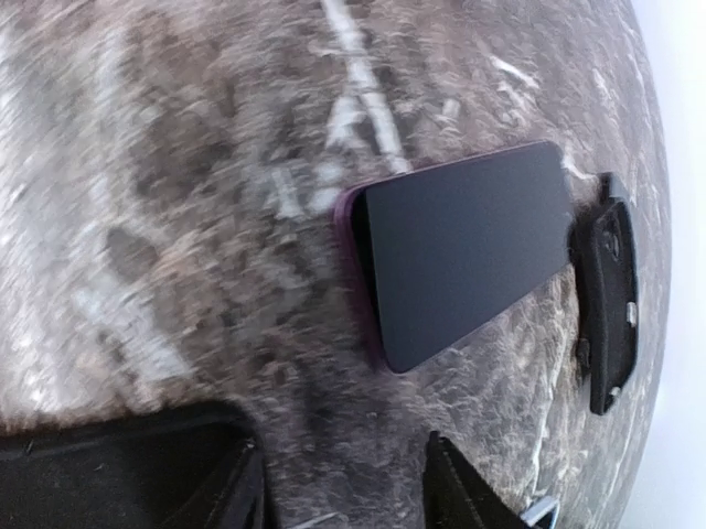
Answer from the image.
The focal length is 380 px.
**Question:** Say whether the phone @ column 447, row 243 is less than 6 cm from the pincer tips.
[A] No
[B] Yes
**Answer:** [A]

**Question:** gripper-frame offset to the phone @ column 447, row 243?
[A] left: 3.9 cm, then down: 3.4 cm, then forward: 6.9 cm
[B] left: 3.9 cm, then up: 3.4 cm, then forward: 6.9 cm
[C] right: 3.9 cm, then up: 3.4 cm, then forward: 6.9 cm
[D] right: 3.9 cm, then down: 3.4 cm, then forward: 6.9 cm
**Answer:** [C]

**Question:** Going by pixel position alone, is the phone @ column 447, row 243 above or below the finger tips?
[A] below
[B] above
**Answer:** [B]

